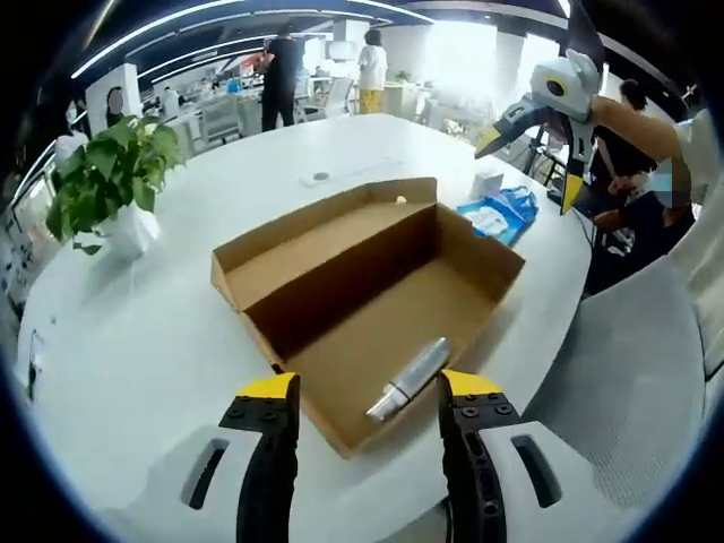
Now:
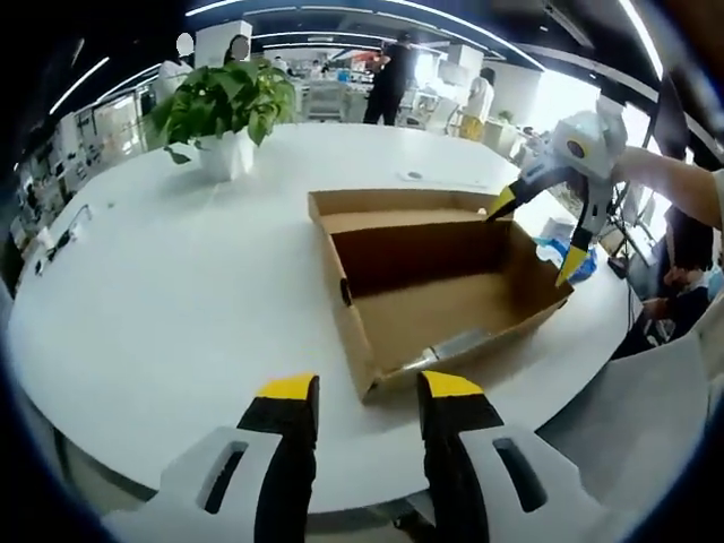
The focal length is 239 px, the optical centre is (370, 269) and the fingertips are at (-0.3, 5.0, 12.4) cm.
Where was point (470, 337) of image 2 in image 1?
[433, 355]
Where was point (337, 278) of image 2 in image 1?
[267, 360]
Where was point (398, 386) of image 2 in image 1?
[375, 435]
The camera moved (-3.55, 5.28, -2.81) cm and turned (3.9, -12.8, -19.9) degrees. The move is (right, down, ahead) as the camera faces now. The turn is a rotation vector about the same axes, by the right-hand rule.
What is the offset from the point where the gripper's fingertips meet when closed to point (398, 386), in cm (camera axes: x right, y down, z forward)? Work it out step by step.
In image 1: (375, 435)
Lens distortion: too large to triangulate
Estimated depth ≈ 19.4 cm
Right of the camera ≈ 2.5 cm
Down from the camera ≈ 10.4 cm
From the fingertips = (right, down, depth) − fingertips = (2.5, 10.4, 19.4) − (-0.3, 5.0, 12.4) = (2.8, 5.4, 7.0) cm
Would closing now pinch that exact spot? no
